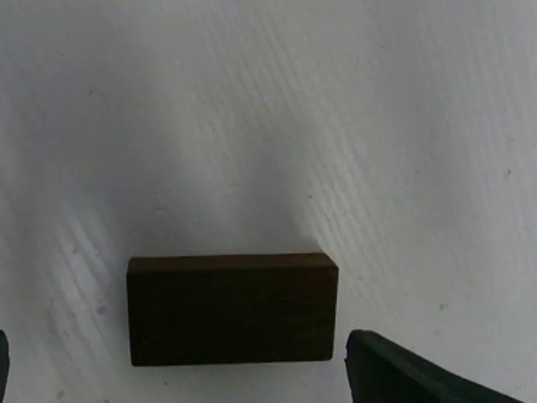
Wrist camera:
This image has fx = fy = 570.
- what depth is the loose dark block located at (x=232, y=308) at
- 16.0 centimetres.
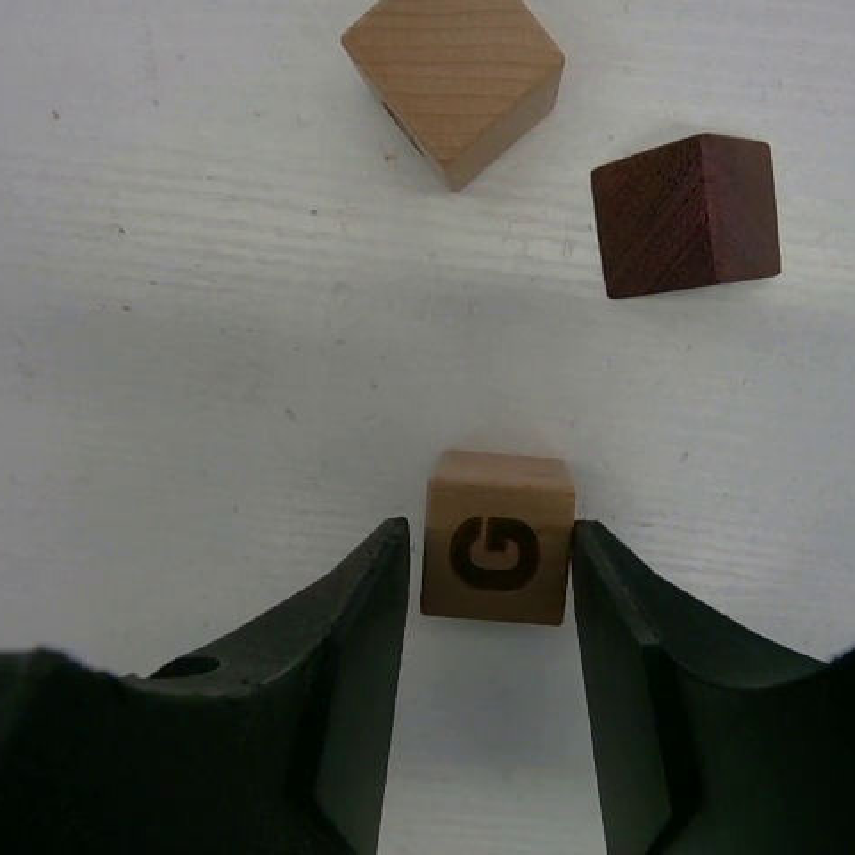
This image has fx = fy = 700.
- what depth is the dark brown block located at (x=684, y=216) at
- 13.6 centimetres.
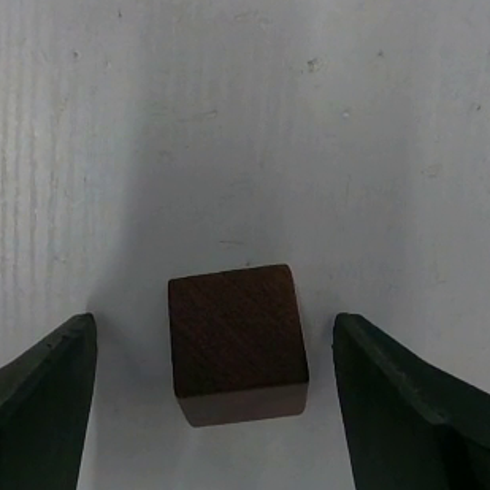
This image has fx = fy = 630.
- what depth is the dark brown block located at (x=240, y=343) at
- 13.8 centimetres.
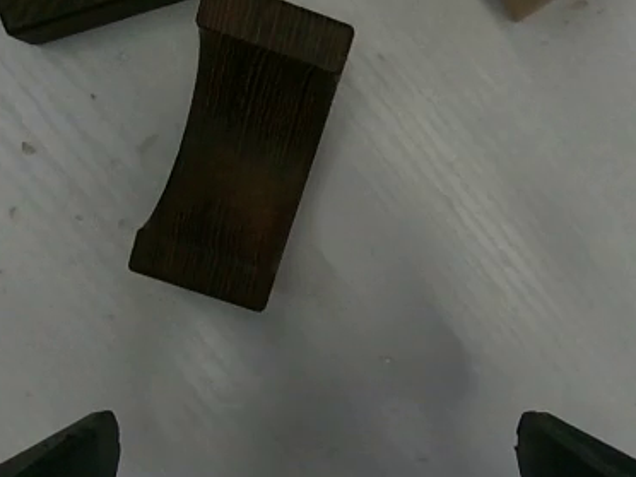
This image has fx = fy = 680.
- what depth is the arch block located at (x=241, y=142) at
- 14.4 centimetres.
